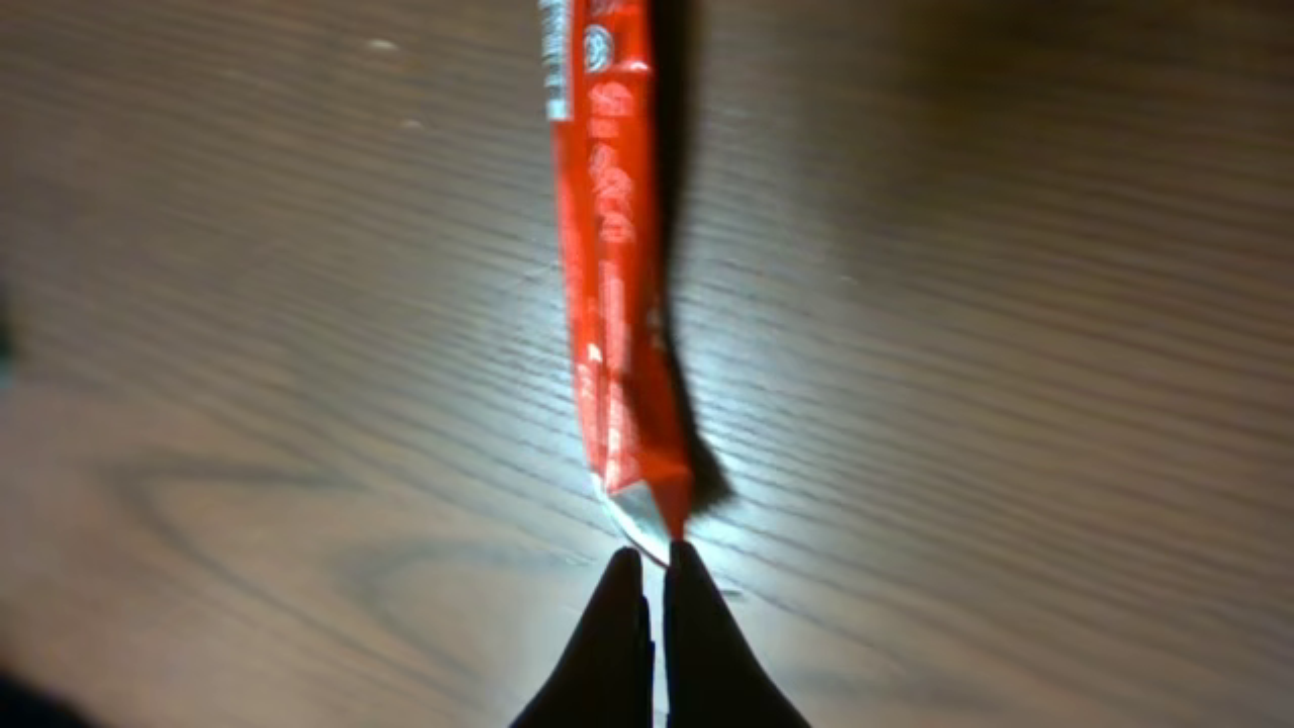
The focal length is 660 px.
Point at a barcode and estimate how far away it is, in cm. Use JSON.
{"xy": [555, 39], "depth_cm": 13.3}
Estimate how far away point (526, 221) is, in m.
0.158
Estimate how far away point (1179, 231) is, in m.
0.126
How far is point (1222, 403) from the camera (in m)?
0.135
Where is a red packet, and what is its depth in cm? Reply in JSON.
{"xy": [599, 71], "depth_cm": 12.9}
